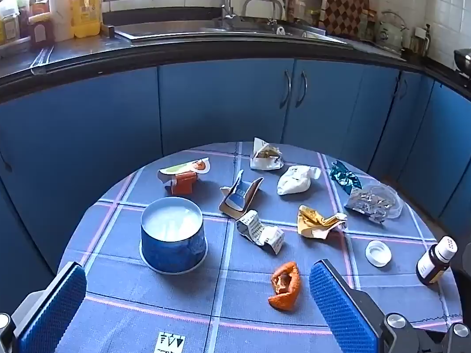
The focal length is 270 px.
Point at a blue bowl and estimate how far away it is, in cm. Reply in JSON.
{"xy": [172, 246], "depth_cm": 28.2}
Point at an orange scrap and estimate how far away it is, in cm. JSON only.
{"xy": [287, 276], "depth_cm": 28.9}
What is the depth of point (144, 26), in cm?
83.8
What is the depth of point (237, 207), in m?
0.387
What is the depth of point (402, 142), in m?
1.274
